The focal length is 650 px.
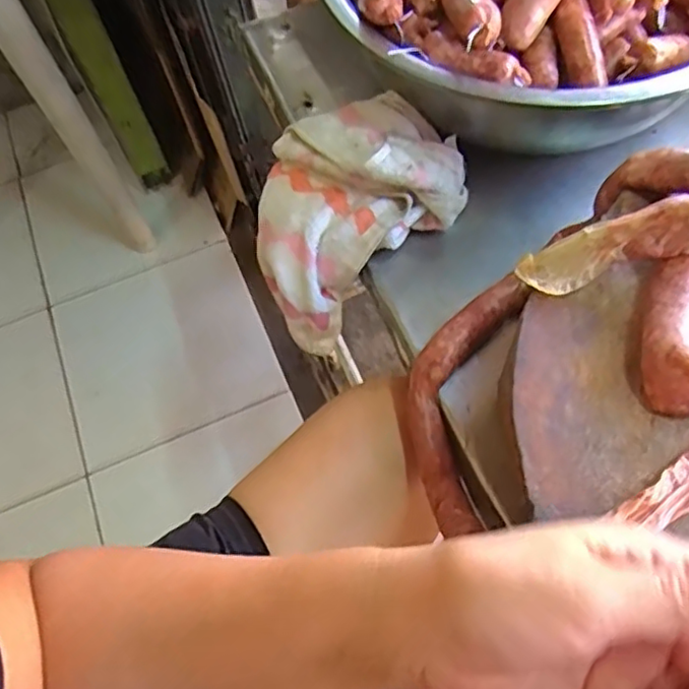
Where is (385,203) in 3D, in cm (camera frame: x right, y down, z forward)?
(3.2, -11.0, 51.3)

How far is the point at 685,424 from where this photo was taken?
1.174 ft

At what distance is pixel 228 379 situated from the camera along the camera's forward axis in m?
1.20

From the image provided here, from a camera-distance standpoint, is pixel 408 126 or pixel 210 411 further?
pixel 210 411

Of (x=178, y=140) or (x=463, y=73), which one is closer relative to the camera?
(x=463, y=73)

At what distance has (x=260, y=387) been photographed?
119.4cm

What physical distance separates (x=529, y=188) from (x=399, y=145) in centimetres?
15.8

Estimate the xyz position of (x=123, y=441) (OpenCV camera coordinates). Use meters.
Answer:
(-0.406, 0.178, 1.202)

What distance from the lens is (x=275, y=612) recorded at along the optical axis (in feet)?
0.88

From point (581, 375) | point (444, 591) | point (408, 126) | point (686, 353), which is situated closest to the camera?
point (444, 591)

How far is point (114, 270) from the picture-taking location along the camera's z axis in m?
1.37

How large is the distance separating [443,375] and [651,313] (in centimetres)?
15.1

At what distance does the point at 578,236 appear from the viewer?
40.3 cm

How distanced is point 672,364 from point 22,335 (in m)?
1.39

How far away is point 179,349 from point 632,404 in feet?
3.33

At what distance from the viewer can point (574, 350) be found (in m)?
0.38

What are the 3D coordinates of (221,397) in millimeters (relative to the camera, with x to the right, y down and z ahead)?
(-226, 98, 1197)

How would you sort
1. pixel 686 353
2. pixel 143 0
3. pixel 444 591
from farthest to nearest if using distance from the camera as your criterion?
1. pixel 143 0
2. pixel 686 353
3. pixel 444 591

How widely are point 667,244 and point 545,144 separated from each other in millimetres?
214

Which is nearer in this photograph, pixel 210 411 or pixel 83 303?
pixel 210 411

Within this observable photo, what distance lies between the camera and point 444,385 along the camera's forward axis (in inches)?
18.89

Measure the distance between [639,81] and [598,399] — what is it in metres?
0.24

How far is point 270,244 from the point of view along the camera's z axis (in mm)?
546
